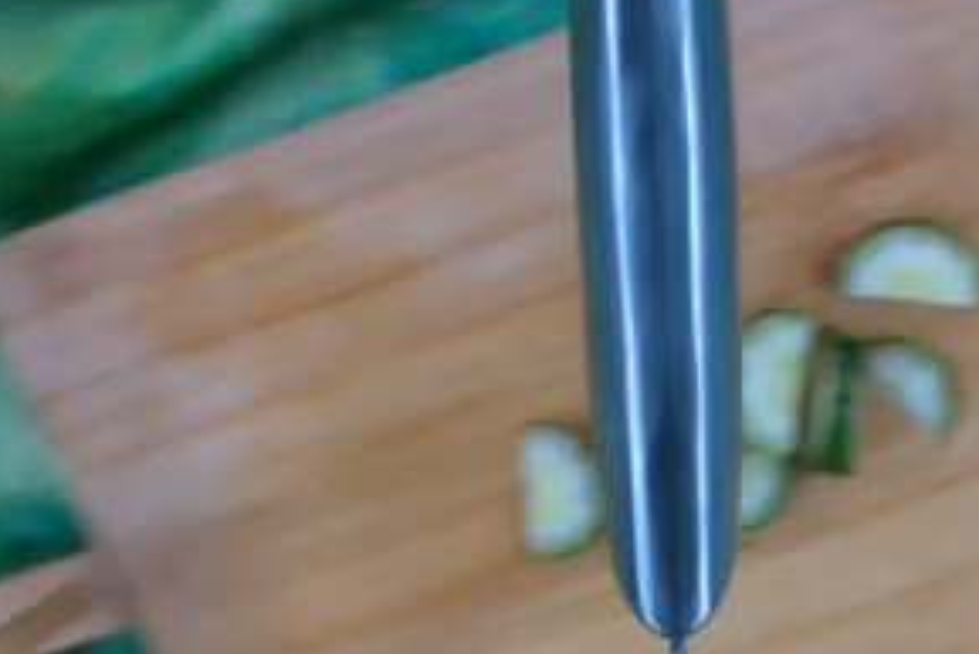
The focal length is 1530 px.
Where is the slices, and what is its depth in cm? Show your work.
Location: (770, 404)
Opposite edges: (760, 449), (784, 312)
Apparent span = sqrt((784 - 760)^2 + (449 - 312)^2) = 139 px
Physical span ≈ 3.4 cm
Distance from the camera = focal length * physical span / apparent span = 1530 * 3.4 / 139 = 37.4 cm
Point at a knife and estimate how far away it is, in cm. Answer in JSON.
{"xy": [658, 198], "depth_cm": 15.2}
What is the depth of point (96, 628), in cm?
39.1
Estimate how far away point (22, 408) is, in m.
0.391
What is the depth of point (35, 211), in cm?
37.9
